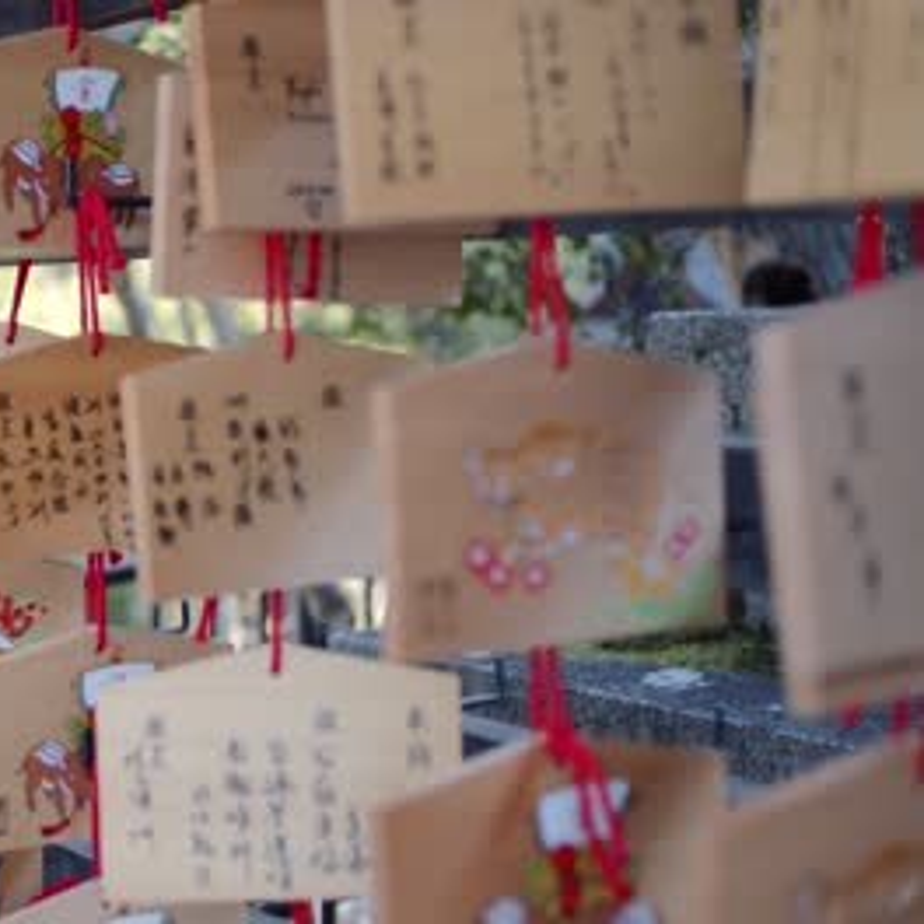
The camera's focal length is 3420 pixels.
the red cord located at (96, 260)/the light wooden board located at (547, 502) closer to camera = The light wooden board
the hanging wooden tablet located at (260, 771) depth (from camera) = 1.3 meters
estimated 3D distance, the light wooden board located at (547, 502) to the hanging wooden tablet located at (260, 771) = 0.2 meters
